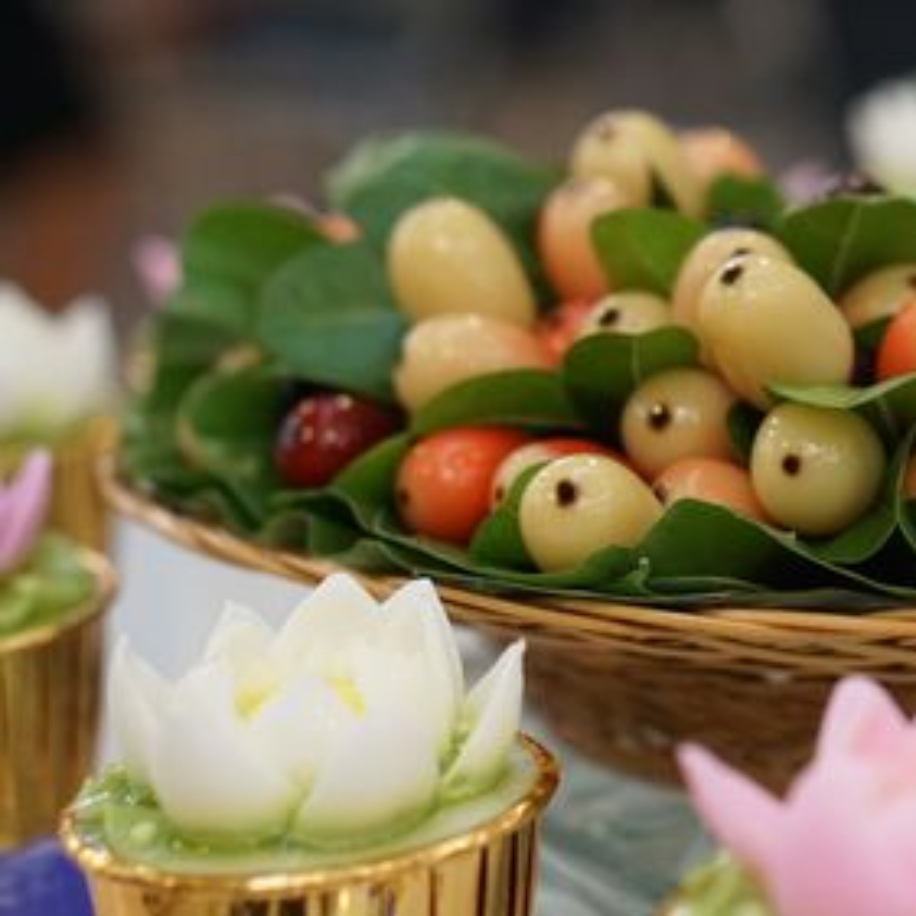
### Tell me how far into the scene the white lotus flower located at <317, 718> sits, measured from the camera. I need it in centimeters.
Looks like 45.1 centimeters.

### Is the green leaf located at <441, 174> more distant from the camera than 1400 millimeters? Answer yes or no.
No.

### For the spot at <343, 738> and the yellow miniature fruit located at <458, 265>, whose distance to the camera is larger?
That would be the yellow miniature fruit located at <458, 265>.

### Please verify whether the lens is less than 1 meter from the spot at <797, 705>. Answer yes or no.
Yes.

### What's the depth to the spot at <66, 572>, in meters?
0.564 meters.

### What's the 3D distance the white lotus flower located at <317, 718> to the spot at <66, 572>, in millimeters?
Roughly 128 millimeters.

